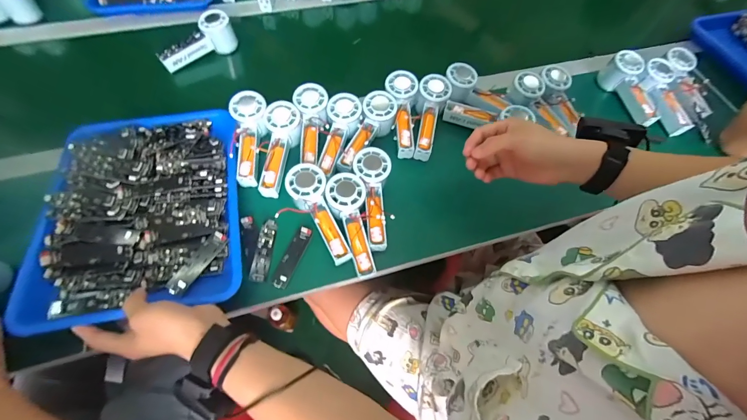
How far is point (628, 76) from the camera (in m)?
0.611
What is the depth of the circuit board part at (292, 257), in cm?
47.1
